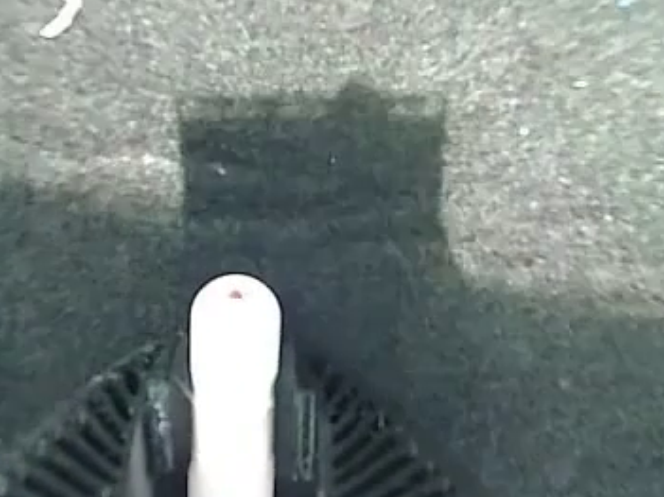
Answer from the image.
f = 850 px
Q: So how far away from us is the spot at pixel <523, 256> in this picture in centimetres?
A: Close to 13.7 cm.
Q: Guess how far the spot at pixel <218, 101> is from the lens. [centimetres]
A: I'd estimate 12.4 cm.
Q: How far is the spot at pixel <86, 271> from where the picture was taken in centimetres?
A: About 13.5 cm from the camera.
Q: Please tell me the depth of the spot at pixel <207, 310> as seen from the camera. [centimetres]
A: That's 11.9 cm.
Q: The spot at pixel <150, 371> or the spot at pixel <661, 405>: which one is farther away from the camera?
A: The spot at pixel <661, 405> sits farther back.
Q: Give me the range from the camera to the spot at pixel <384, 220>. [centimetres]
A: It's 13.3 cm away.
